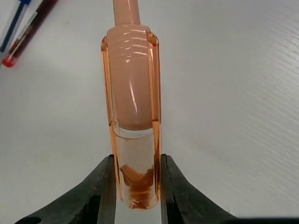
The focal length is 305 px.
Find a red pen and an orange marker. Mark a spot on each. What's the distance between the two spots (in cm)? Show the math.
Red pen: at (45, 9), depth ≈ 26.3 cm
Orange marker: at (131, 75), depth ≈ 13.5 cm
Offset across the image ≈ 11.4 cm
Depth offset = 26.3 − 13.5 = 12.8 cm
Total distance = √(offset across the image² + depth offset²) = √(11.4² + 12.8²) = 17.1 cm
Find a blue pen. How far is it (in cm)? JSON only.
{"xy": [16, 17], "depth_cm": 27.6}
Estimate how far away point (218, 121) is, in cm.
22.1
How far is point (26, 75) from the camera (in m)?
0.276
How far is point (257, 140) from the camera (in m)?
0.212
